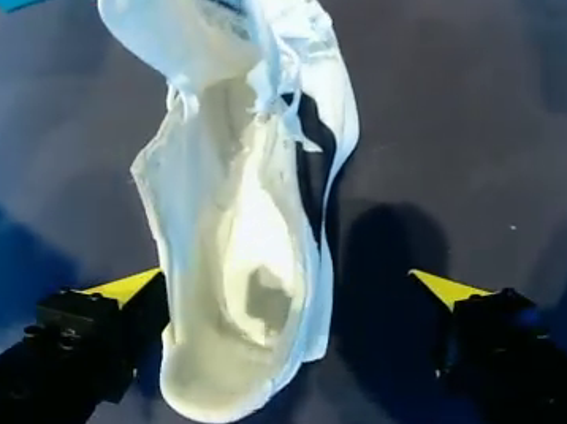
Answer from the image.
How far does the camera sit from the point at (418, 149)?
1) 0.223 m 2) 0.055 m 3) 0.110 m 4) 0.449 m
1) 0.223 m
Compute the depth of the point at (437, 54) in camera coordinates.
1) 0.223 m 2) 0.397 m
1) 0.223 m
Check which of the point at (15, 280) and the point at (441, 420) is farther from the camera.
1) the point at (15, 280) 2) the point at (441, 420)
1) the point at (15, 280)
